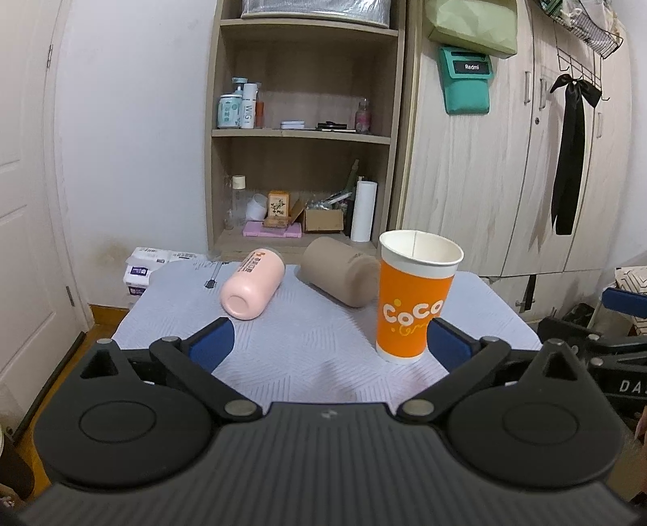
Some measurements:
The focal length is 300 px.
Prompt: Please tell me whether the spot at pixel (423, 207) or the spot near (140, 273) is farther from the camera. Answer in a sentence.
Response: The spot near (140, 273) is the farther one.

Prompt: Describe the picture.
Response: A black gripper with blue pads faces a cloth-covered table holding a pink cup, a tan cup and an orange and white paper cup, with shelves and a pale wardrobe behind.

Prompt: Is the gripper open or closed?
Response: The gripper is open.

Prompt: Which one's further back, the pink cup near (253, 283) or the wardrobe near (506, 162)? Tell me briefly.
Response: The wardrobe, by depth.

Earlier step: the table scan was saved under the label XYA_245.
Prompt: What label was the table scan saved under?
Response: The table scan was saved under the label XYA_245.

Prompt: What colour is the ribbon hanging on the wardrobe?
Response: Black

